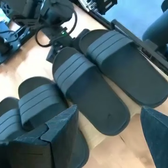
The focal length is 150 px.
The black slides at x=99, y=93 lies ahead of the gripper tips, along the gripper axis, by 19.3 cm.
